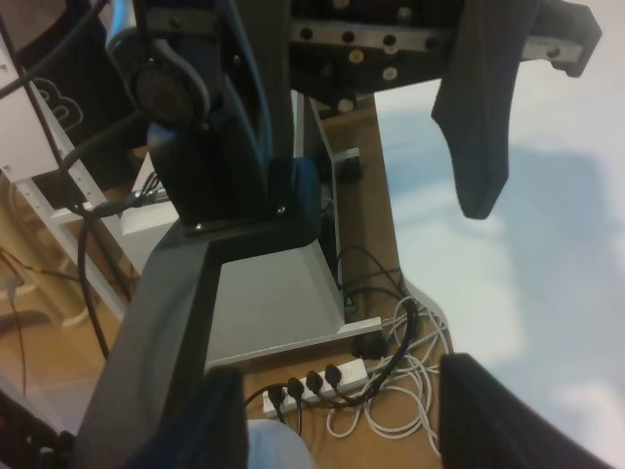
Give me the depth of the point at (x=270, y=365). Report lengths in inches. 48.6
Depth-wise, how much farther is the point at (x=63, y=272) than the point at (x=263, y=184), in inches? 43.1
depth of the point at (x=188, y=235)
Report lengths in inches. 18.1
